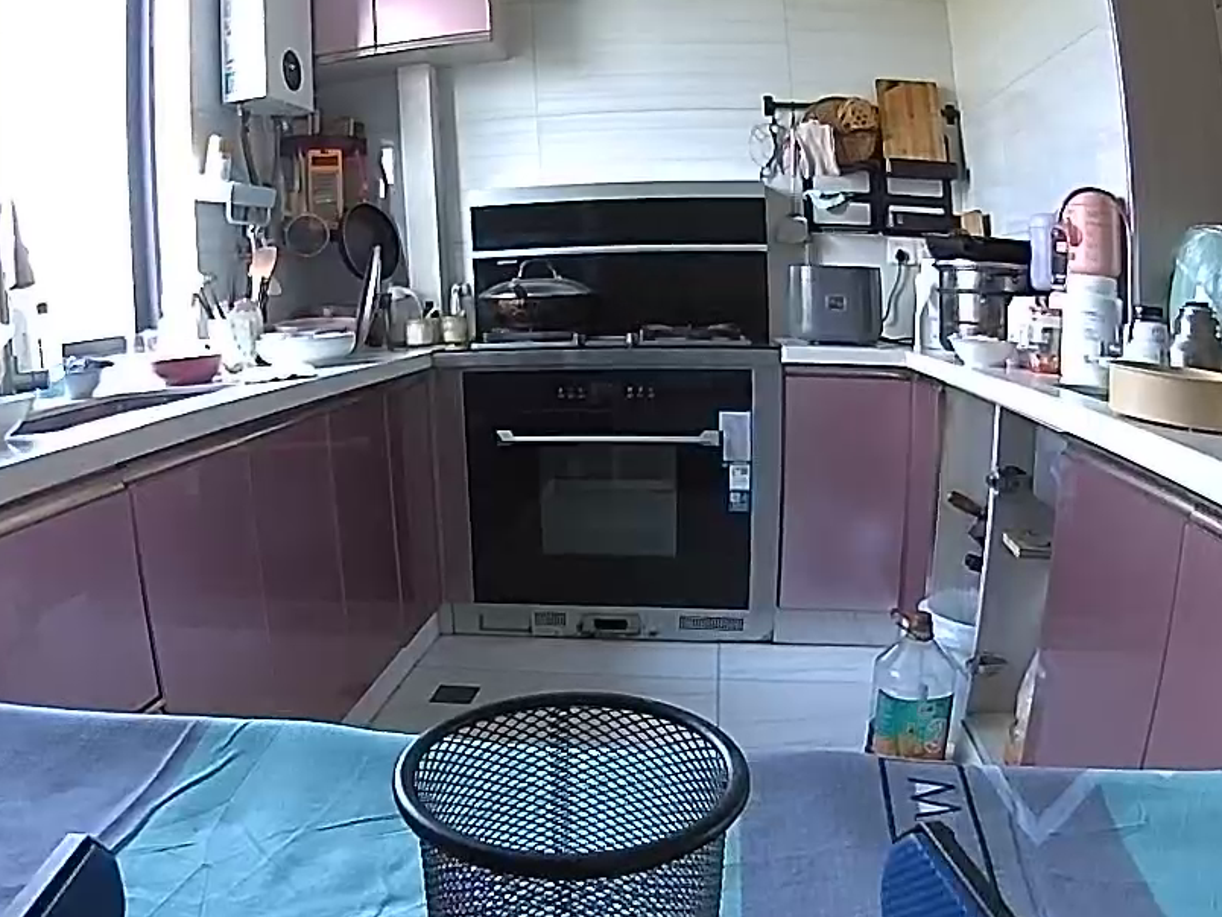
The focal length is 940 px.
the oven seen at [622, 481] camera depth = 242.0 centimeters.
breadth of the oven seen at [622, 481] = 82.9 centimeters.
